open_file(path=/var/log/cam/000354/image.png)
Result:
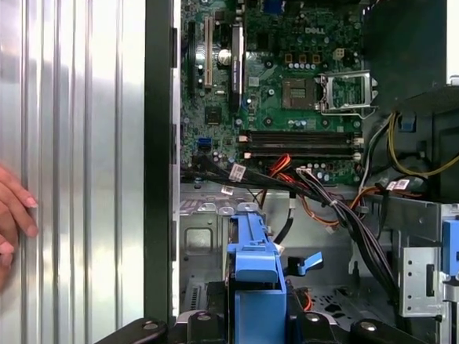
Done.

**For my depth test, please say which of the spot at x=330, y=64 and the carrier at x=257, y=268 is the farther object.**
spot at x=330, y=64

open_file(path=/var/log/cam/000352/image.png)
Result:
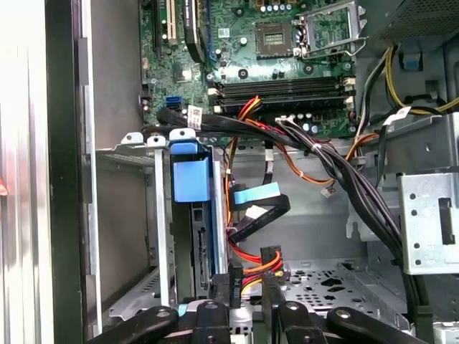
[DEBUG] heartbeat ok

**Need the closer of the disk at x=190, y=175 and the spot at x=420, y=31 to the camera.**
disk at x=190, y=175

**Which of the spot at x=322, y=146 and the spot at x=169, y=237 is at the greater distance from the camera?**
spot at x=322, y=146

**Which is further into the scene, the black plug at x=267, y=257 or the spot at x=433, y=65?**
spot at x=433, y=65

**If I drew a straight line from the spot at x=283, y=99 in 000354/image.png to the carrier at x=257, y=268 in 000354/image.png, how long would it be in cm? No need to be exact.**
31

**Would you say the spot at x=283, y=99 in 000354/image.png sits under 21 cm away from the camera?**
Nope

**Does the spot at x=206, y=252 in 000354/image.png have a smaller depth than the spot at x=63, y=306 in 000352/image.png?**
Nope

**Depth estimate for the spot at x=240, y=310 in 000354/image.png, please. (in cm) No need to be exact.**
12

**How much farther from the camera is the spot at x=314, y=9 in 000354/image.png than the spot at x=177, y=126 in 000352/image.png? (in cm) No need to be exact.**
13

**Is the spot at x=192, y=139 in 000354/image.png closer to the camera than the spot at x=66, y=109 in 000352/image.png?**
Nope

